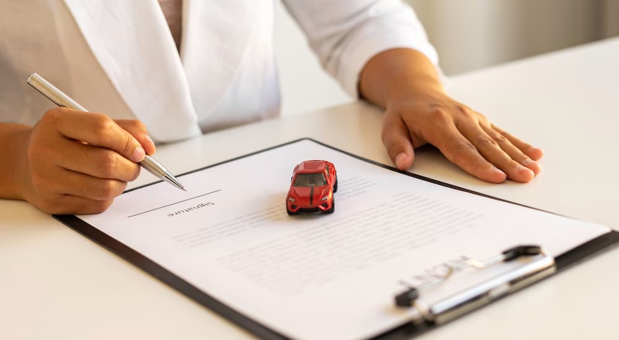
How long would the silver pen located at (74, 105) be if I held it up to a ruler? -> 14.5 centimetres
Please tell me whether the clipboard clip located at (483, 290) or the silver pen located at (74, 105) is farther from the camera. -> The silver pen
